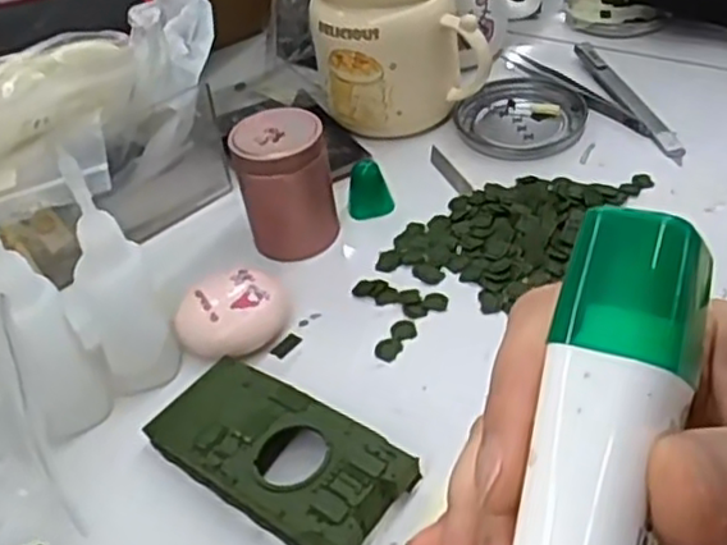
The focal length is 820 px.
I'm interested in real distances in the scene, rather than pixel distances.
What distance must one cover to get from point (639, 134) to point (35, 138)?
1.046 feet

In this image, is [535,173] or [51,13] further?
[51,13]

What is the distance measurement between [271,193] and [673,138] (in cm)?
23.0

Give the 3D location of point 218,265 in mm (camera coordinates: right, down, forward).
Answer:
(-71, -5, 422)

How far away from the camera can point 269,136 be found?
392mm

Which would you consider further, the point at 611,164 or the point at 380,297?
the point at 611,164

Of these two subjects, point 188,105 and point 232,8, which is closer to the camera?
point 188,105

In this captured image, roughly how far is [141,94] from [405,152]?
152 mm

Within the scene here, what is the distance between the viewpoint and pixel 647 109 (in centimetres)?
46.9

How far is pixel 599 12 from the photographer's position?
1.905 feet

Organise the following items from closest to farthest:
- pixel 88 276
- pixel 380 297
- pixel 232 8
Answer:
pixel 88 276
pixel 380 297
pixel 232 8

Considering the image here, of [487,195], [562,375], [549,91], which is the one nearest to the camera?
[562,375]

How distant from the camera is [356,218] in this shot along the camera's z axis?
0.439 m

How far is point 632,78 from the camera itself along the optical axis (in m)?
0.501

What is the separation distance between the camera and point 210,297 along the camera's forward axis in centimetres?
37.5

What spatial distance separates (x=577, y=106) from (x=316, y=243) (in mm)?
189

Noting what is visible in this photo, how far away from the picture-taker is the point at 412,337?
37.2 centimetres

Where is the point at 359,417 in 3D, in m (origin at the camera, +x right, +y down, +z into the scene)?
(-0.001, 0.059, 0.350)

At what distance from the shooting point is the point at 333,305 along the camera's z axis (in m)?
0.394

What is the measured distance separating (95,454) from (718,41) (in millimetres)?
448

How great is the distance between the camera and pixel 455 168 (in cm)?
46.4

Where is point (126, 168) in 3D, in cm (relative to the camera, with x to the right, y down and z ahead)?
(-11.9, -5.4, 42.6)

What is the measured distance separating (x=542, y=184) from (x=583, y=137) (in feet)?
0.184
